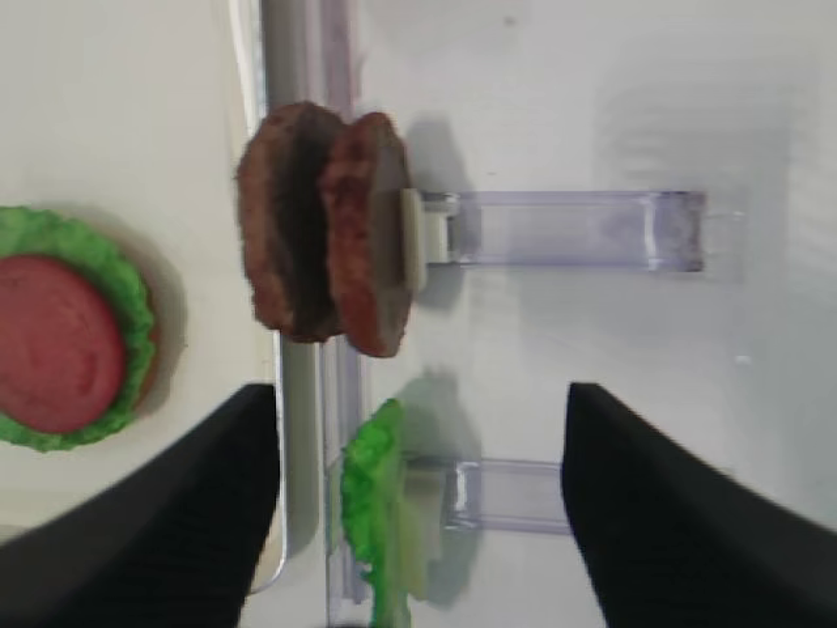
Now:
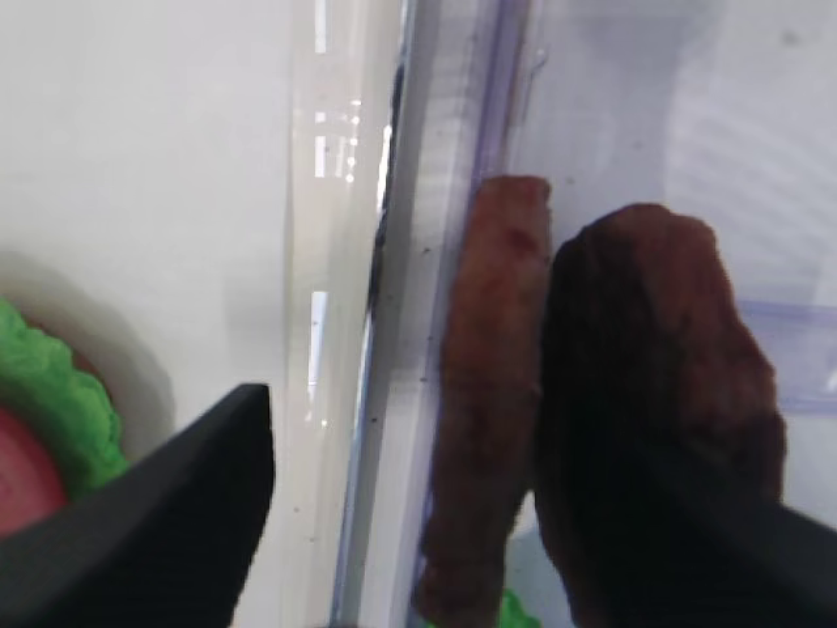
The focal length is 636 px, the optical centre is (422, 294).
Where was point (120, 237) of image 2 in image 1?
[147, 192]
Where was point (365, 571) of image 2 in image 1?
[309, 406]
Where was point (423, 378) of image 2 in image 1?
hidden
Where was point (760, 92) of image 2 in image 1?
[498, 55]
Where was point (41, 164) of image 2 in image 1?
[106, 155]
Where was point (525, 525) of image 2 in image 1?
[411, 368]
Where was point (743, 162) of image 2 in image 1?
[499, 100]
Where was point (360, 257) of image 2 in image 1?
hidden
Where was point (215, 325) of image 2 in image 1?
[201, 240]
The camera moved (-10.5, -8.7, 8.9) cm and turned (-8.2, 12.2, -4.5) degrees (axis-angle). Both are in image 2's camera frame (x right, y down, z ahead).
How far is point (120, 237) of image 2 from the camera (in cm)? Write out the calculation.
In image 1: (147, 192)
Lens distortion: small
Without the rotation = (147, 192) rotated by (8.2, -12.2, 4.5) degrees = (-34, 44)
Parallax in y = 44 − 237 = -193 px
Pixels from centre = 44 − 294 = -250 px
Depth = (focal length × move down − pixels from centre × move ahead) / parallax = (636 × (-8.7) − (-250) × 8.9) / (-193) = (-5533.2 − (-2225)) / (-193) = -3308.2 / (-193) = 17.1 cm
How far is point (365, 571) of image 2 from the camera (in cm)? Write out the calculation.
In image 1: (309, 406)
Lens distortion: small
Without the rotation = (309, 406) rotated by (8.2, -12.2, 4.5) degrees = (159, 303)
Parallax in y = 303 − 571 = -268 px
Pixels from centre = 303 − 294 = 9 px
Depth = (focal length × move down − pixels from centre × move ahead) / parallax = (636 × (-8.7) − 9 × 8.9) / (-268) = (-5533.2 − 80.1) / (-268) = -5613.3 / (-268) = 20.9 cm
